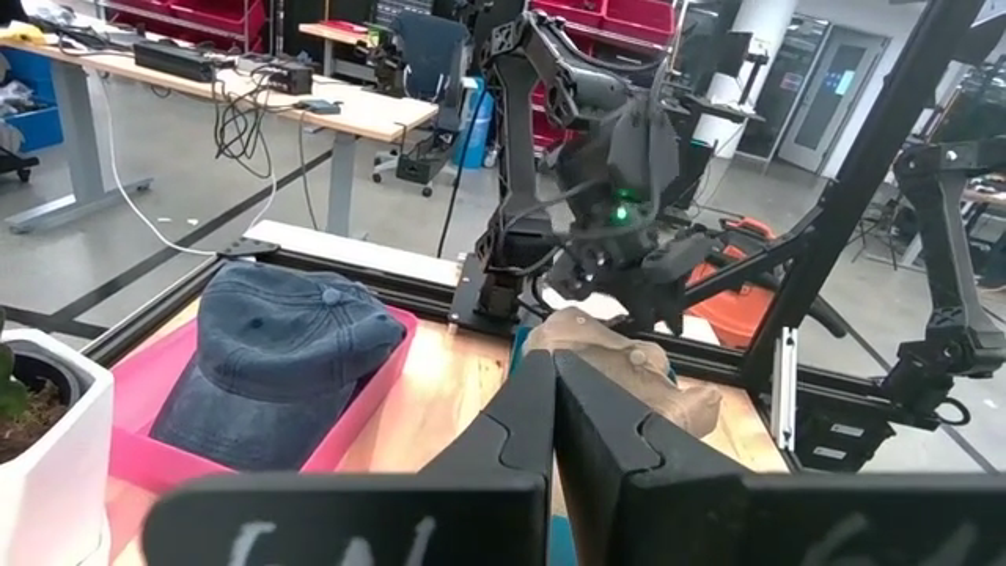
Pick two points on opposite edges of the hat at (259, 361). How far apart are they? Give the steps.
Real size ≈ 13.8 cm
Edges: (198, 338), (352, 397)
Apparent size = √((352 - 198)² + (397 - 338)²) = 165 px
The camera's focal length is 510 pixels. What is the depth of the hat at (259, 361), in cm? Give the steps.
Depth = focal length · real size / apparent size = 510 · 13.8 / 165 = 42.7 cm
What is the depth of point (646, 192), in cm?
43.2
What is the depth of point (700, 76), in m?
4.017
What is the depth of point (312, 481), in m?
0.035
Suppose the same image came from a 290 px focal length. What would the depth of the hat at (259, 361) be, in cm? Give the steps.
Depth = focal length · real size / apparent size = 290 · 13.8 / 165 = 24.3 cm
